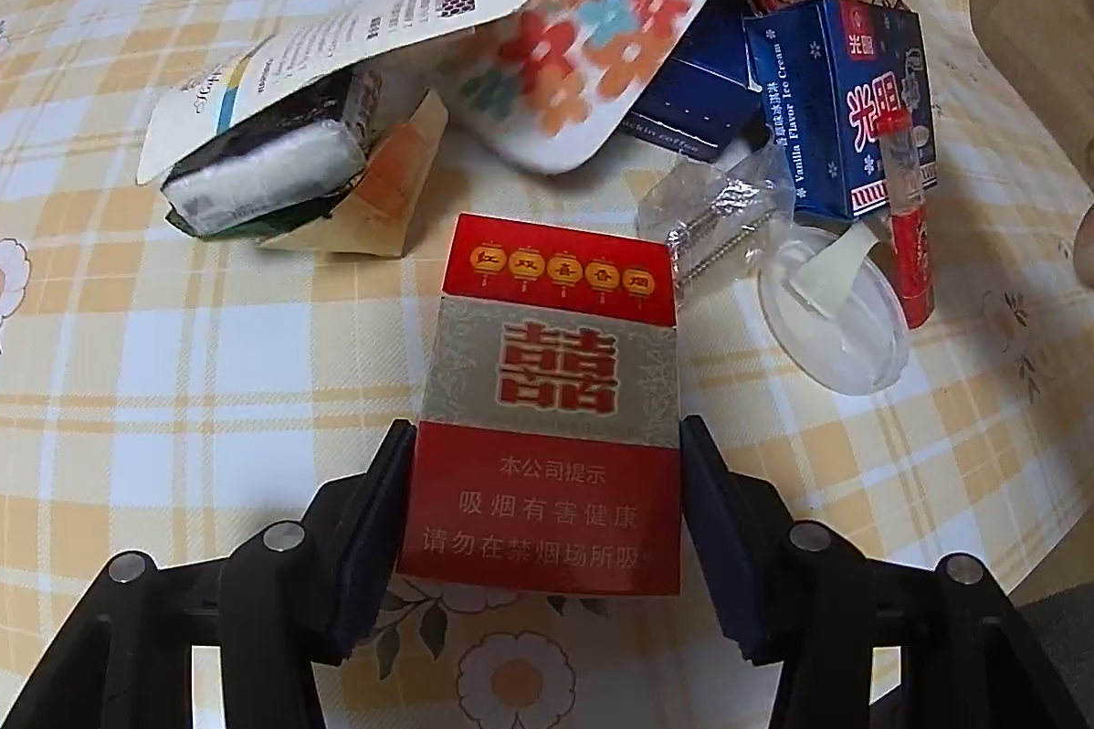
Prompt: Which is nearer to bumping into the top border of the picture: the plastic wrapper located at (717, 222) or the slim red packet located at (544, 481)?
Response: the plastic wrapper

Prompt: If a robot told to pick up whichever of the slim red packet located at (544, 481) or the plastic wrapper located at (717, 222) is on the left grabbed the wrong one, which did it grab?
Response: the plastic wrapper

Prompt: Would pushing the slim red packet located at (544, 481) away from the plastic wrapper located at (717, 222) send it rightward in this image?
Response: no

